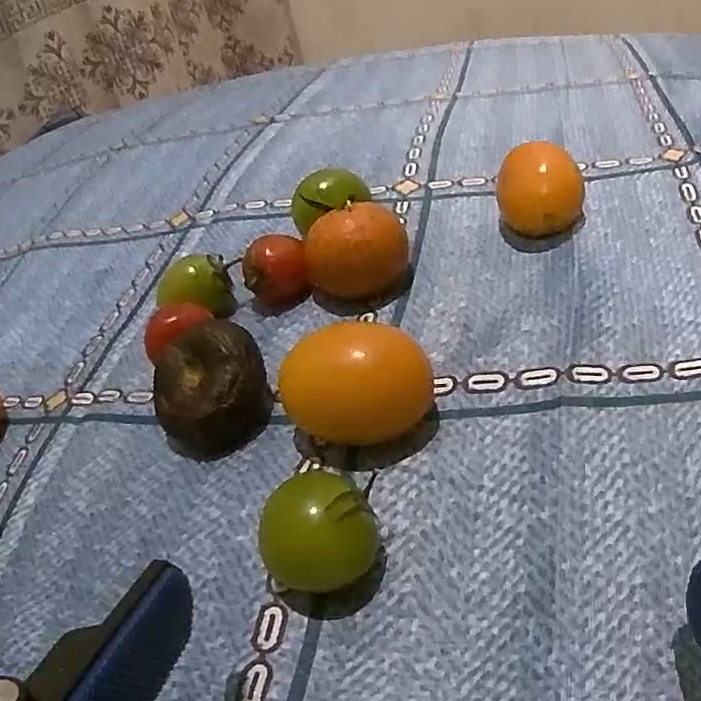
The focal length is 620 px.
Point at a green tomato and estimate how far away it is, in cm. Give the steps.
Pixel: (317, 530)
Edge pixels: (279, 486), (354, 582)
Size in the image = √((354 - 279)² + (582 - 486)²) = 122 px
True size ≈ 2.8 cm
Distance = focal length · true size / size in the image = 620 · 2.8 / 122 = 14.2 cm
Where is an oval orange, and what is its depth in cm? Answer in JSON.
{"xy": [357, 381], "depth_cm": 16.0}
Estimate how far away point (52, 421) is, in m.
0.206
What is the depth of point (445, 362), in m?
0.195
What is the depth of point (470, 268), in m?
0.229
